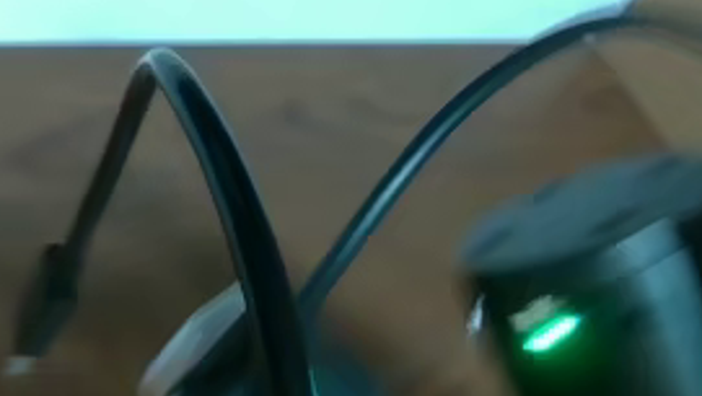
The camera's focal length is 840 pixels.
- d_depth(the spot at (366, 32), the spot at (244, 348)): 58.7 cm.
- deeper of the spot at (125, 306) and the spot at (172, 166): The spot at (172, 166).
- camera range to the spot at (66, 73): 59.6 cm.
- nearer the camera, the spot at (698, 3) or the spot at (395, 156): The spot at (395, 156).
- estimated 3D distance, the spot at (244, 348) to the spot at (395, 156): 51.9 cm.
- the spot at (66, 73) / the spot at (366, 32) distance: 30.2 cm.
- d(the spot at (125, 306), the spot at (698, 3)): 68.3 cm.
